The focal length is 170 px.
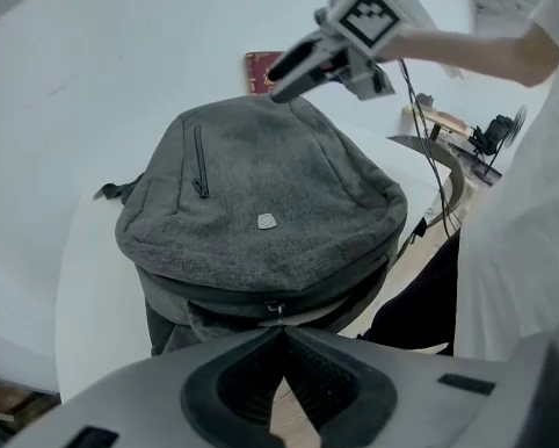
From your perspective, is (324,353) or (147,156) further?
(147,156)

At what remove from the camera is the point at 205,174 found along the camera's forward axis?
0.230 meters

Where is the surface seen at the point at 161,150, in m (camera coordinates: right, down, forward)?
(-0.199, -0.129, 0.260)

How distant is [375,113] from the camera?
105.2cm

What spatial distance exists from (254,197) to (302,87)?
0.515 feet

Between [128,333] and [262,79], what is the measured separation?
2.281 ft

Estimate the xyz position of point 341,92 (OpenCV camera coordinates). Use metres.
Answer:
(0.310, -0.680, 0.769)

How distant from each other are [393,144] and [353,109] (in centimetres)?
68.0

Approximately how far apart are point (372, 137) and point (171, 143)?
1.595ft

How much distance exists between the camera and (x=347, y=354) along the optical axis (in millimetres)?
63

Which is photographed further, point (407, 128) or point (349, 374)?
point (407, 128)

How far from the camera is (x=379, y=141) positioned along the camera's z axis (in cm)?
42.2

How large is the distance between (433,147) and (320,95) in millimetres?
663

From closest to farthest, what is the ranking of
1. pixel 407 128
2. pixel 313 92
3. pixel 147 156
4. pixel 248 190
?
pixel 248 190
pixel 147 156
pixel 313 92
pixel 407 128

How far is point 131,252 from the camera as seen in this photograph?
0.140 metres

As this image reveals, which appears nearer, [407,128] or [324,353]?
[324,353]

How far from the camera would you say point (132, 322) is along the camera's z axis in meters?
0.150

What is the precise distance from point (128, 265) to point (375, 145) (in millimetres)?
560

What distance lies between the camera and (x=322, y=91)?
2.296 ft

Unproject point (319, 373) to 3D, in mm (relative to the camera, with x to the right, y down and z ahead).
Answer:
(19, 69, 64)

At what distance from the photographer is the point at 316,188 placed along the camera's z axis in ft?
0.663

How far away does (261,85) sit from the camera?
49.9 centimetres

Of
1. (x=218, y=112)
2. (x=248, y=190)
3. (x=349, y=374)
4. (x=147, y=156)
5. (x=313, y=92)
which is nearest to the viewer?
(x=349, y=374)
